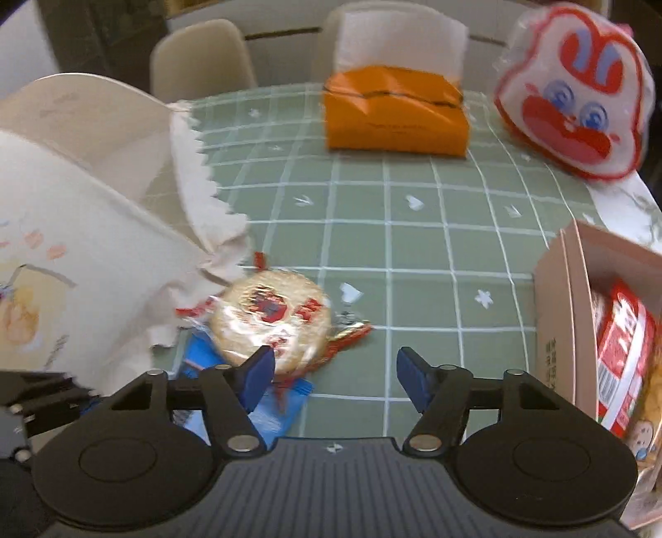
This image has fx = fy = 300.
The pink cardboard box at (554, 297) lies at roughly 16.9 centimetres from the camera.
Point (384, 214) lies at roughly 26.0 centimetres from the camera.
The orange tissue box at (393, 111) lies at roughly 26.7 centimetres from the camera.
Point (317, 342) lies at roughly 18.1 centimetres from the camera.
